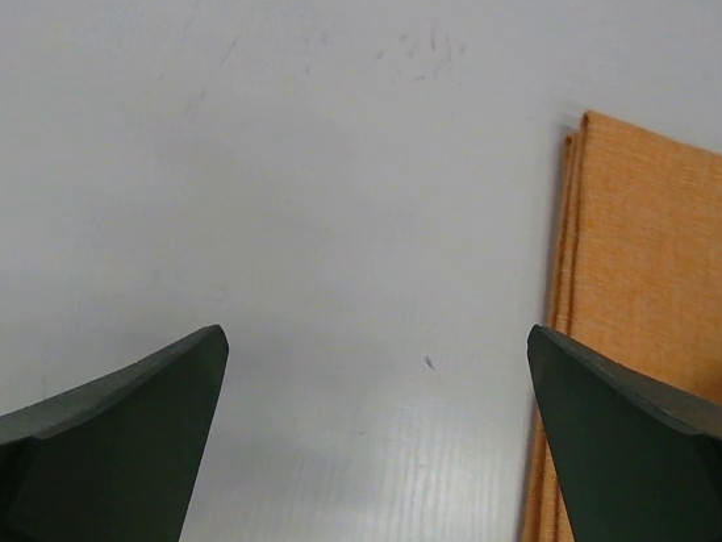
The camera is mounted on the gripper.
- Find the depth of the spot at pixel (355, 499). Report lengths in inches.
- 9.6 in
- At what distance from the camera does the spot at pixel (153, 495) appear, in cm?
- 10.4 cm
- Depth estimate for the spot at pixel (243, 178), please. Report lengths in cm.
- 28.4 cm
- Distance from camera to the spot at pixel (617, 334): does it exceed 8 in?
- yes
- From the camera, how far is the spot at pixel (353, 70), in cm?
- 31.6 cm
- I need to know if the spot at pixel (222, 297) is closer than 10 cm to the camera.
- no
